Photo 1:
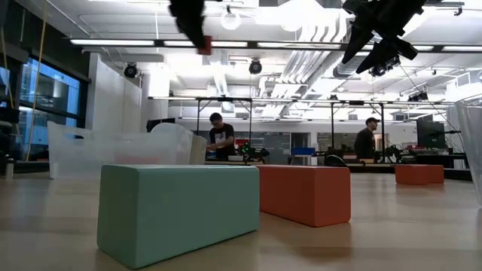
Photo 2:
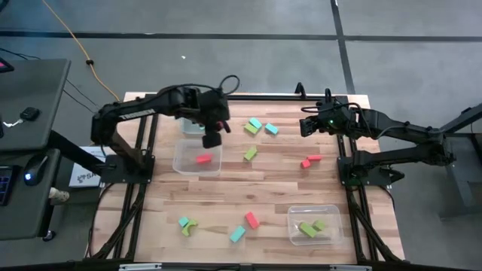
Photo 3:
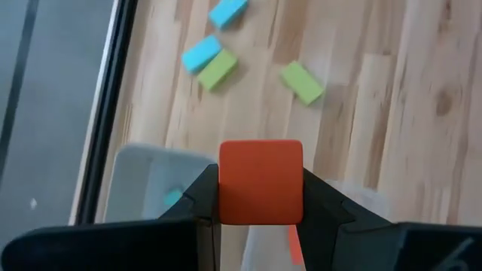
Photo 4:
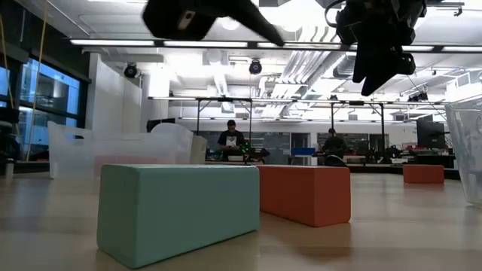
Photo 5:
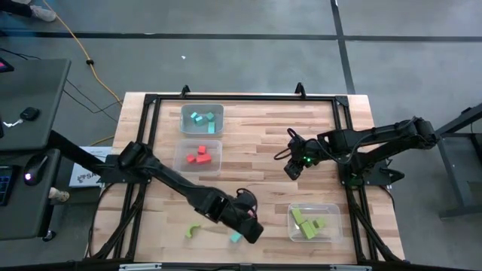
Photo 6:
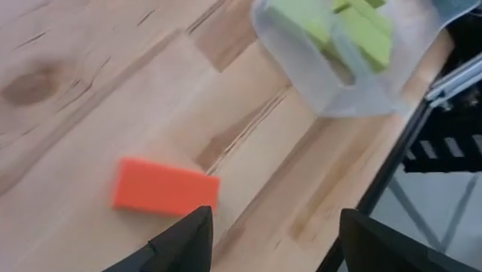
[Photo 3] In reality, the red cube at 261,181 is 1.2 inches wide.
